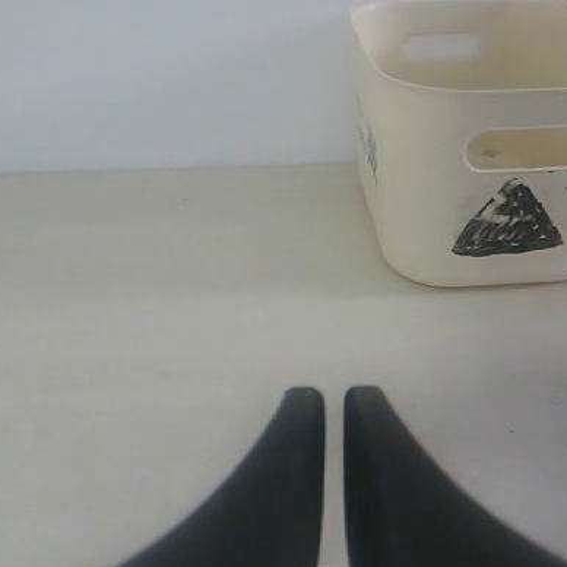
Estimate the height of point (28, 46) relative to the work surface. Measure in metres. 0.118 meters.
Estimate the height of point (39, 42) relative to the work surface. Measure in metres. 0.121 meters.
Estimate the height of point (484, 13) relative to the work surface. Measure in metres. 0.135 meters.
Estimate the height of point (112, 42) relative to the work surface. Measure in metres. 0.119 meters.
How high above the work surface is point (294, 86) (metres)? 0.075 meters.
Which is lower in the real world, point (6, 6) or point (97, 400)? Point (97, 400).
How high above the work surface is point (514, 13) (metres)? 0.136 meters.
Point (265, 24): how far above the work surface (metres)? 0.131 meters.
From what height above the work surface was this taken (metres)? 0.276 meters.
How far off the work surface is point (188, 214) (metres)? 0.000 meters.
